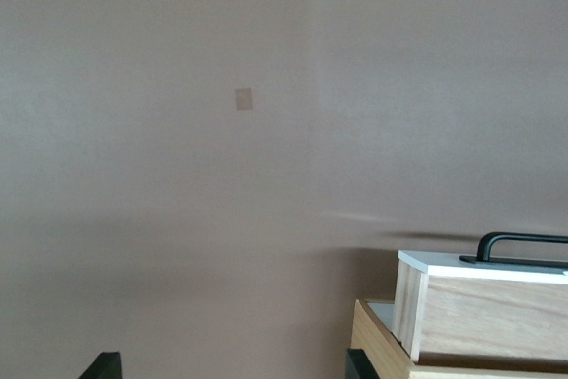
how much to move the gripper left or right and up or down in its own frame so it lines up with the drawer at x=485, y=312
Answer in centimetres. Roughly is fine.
26 centimetres to the right, 7 centimetres down

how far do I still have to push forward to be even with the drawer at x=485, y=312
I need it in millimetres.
about 239 millimetres

